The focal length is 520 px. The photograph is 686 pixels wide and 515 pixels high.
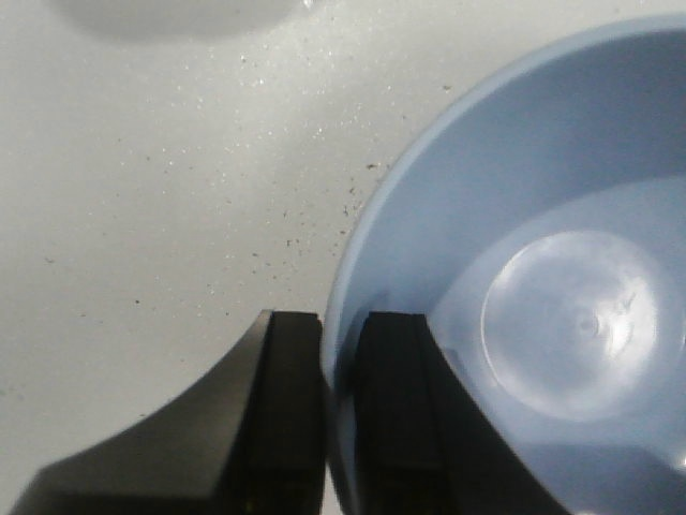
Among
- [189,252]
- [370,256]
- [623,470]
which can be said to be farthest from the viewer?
[189,252]

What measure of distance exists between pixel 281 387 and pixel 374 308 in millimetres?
38

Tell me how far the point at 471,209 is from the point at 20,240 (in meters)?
0.146

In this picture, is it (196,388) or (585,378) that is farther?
(585,378)

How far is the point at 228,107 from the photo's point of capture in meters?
0.164

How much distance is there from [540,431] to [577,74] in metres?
0.098

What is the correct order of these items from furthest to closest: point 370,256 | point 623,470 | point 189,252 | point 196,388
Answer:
point 189,252, point 623,470, point 370,256, point 196,388

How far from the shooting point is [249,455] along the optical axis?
0.074 meters

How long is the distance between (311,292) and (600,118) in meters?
0.092

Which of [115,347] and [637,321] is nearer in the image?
[637,321]

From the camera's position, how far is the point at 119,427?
0.572 ft

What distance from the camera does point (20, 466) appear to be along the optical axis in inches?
7.10

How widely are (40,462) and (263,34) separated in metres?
0.160

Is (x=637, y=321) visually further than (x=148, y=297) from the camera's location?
No

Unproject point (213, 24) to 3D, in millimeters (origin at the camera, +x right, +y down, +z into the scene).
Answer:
(-40, -65, 163)

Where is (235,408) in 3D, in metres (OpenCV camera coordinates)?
(-0.016, 0.026, 0.079)

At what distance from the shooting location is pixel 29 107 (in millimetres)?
173

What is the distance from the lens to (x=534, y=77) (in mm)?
102

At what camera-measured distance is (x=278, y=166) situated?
0.533ft

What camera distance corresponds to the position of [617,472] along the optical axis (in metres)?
0.144

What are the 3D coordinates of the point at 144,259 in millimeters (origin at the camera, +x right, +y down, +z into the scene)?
(-64, 8, 170)

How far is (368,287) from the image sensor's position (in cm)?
11.6

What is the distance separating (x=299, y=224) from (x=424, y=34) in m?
0.067
